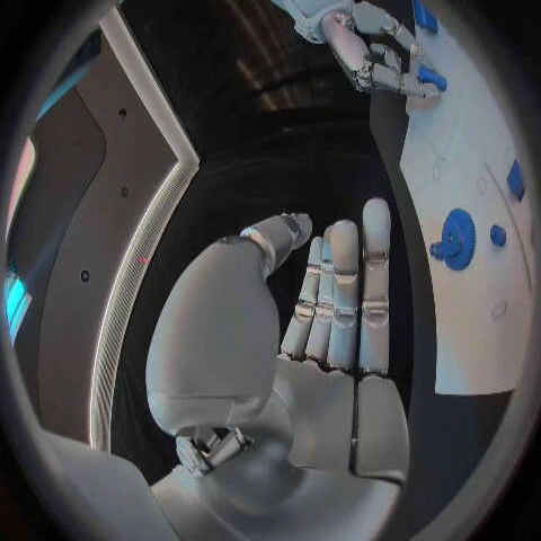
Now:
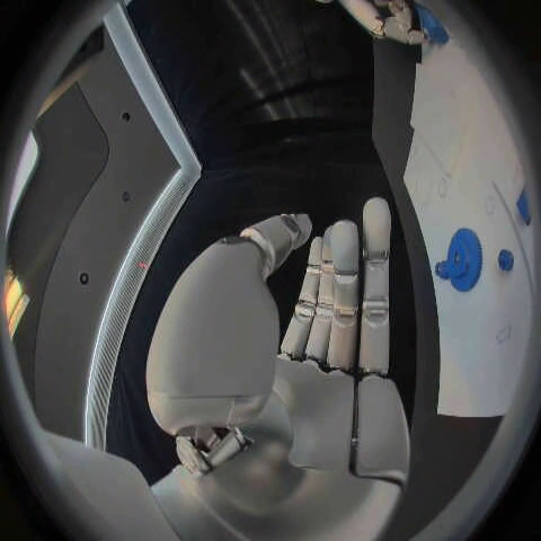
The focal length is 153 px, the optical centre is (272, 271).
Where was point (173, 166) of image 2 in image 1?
[170, 159]
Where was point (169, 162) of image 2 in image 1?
[167, 156]
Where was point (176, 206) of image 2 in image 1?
[175, 199]
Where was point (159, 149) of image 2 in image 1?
[156, 143]
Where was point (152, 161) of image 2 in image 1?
[150, 156]
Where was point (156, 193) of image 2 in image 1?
[154, 187]
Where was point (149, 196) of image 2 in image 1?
[148, 191]
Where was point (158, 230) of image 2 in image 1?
[157, 224]
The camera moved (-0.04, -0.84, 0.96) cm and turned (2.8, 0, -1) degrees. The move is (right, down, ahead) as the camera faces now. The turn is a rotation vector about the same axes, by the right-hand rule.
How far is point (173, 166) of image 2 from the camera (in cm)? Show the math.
Match in image 1: (170, 159)
Lens distortion: too large to triangulate
Depth ≈ 138.7 cm
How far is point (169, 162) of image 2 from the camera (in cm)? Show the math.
Match in image 1: (167, 156)
Lens distortion: too large to triangulate
Depth ≈ 135.8 cm
